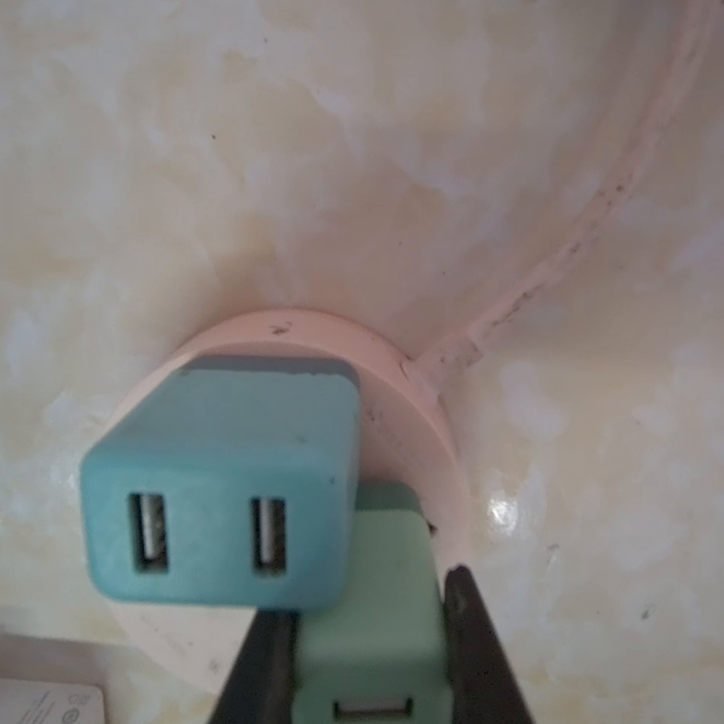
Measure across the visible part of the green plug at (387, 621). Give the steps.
Actual size ≈ 2.2 cm
Edge pixels: (299, 621), (443, 621)
Size in the image = 443 - 299 = 144 px
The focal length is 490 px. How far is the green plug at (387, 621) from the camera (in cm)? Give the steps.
Distance = focal length * actual size / size in the image = 490 * 2.2 / 144 = 7.5 cm
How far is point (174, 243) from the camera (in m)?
0.139
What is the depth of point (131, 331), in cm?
14.5
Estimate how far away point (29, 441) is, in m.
0.154
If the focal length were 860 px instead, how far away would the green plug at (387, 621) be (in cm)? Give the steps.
Distance = focal length * actual size / size in the image = 860 * 2.2 / 144 = 13.1 cm
